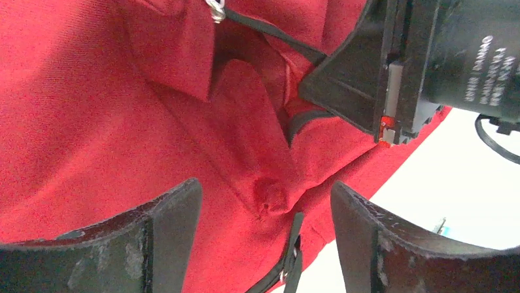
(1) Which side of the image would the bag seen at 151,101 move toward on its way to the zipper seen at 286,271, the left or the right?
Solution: right
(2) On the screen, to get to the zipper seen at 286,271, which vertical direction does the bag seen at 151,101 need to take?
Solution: down
